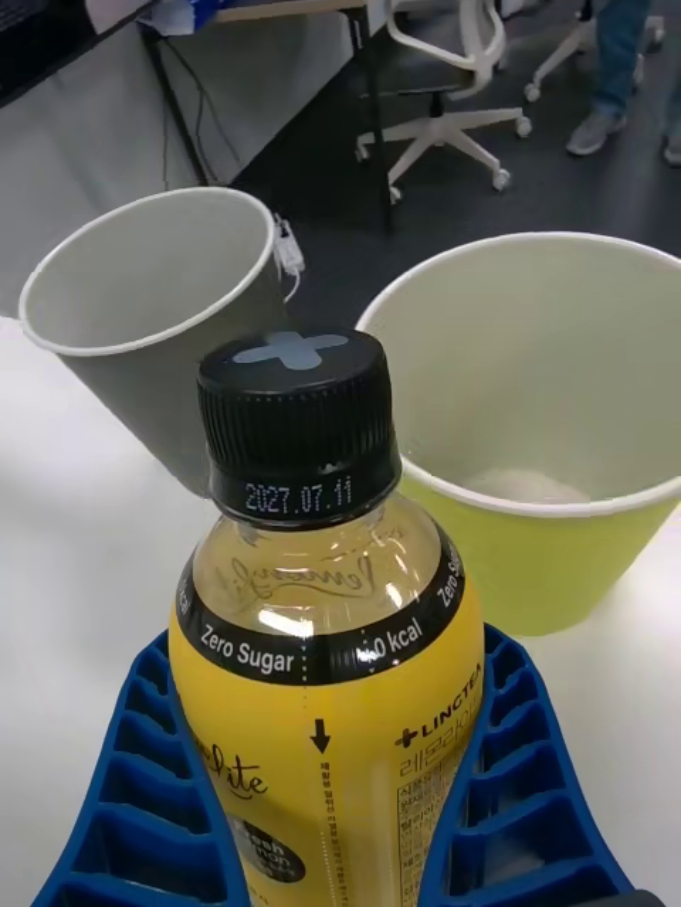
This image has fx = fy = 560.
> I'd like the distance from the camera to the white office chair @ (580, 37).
about 2478 mm
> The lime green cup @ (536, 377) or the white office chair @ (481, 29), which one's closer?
the lime green cup
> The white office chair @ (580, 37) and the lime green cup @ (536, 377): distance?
about 2905 mm
